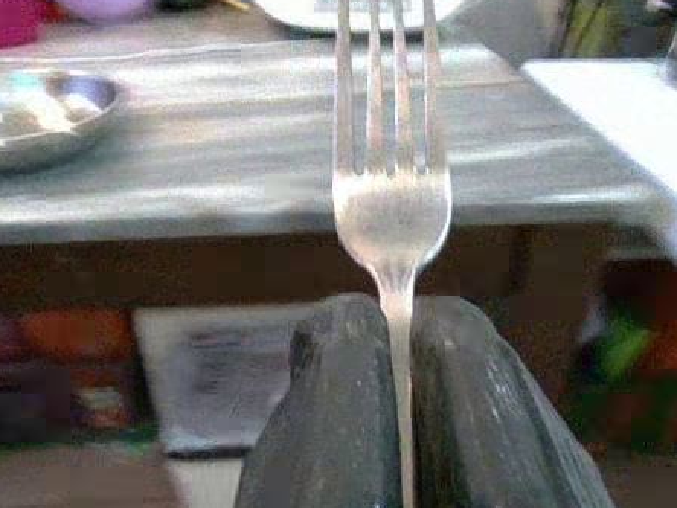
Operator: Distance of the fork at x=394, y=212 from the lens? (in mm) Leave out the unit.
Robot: 120
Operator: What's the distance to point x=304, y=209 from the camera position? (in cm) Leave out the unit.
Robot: 37.9
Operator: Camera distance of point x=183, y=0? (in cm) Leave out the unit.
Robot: 83.5
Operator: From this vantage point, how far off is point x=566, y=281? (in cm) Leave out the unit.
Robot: 45.0
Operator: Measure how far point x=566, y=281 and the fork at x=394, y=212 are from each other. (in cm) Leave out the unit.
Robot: 36.6
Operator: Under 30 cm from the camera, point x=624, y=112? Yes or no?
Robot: No
